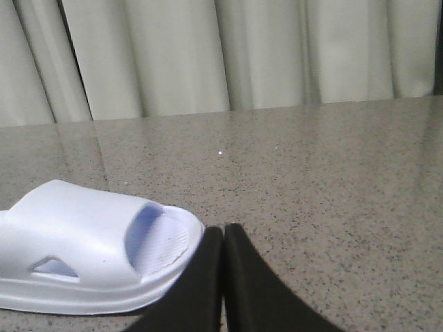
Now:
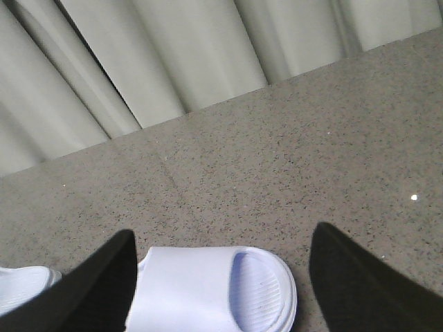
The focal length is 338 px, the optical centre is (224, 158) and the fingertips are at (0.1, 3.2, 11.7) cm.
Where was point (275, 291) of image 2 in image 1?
[182, 243]
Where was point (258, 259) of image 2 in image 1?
[174, 217]
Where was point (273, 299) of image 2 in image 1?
[177, 249]
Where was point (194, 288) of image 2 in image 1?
[89, 219]
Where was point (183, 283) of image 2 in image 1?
[78, 212]
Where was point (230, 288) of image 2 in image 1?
[129, 230]
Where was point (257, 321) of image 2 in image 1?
[152, 266]
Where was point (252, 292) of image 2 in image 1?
[156, 246]
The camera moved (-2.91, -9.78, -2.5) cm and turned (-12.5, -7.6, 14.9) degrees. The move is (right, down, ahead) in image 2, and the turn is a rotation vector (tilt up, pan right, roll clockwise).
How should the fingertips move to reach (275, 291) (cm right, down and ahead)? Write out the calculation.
Match in image 1: (182, 243)
Lens distortion: small
With the camera's turn undone = (182, 243) rotated by (12.5, 7.6, -14.9) degrees = (240, 170)
Parallax in y = 170 - 291 = -121 px
Pixels from centre = 170 - 158 = 12 px
Depth = (focal length * move down - pixels from centre * move ahead) / parallax = (338 * (-9.78) - 12 * (-2.5)) / (-121) = (-3305.64 - (-30)) / (-121) = -3275.64 / (-121) = 27.1 cm
Right of the camera = (x - centre x) * depth / focal length = (275 - 224) * 27.1 / 338 = 4.1 cm
Down from the camera = (y - centre y) * depth / focal length = (291 - 158) * 27.1 / 338 = 10.7 cm
Offset = (right, down, depth) - fingertips = (4.1, 10.7, 27.1) - (0.1, 3.2, 11.7) = (4.0, 7.5, 15.4) cm
Would the fingertips close on that exact spot? no
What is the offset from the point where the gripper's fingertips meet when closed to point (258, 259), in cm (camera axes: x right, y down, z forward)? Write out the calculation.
Match in image 1: (174, 217)
Lens distortion: small
With the camera's turn undone = (174, 217) rotated by (12.5, 7.6, -14.9) degrees = (226, 148)
Parallax in y = 148 - 259 = -111 px
Pixels from centre = 148 - 158 = -10 px
Depth = (focal length * move down - pixels from centre * move ahead) / parallax = (338 * (-9.78) - (-10) * (-2.5)) / (-111) = (-3305.64 - 25) / (-111) = -3330.64 / (-111) = 30.0 cm
Right of the camera = (x - centre x) * depth / focal length = (258 - 224) * 30.0 / 338 = 3.0 cm
Down from the camera = (y - centre y) * depth / focal length = (259 - 158) * 30.0 / 338 = 9.0 cm
Offset = (right, down, depth) - fingertips = (3.0, 9.0, 30.0) - (0.1, 3.2, 11.7) = (2.9, 5.8, 18.3) cm
Would the fingertips close on that exact spot? no
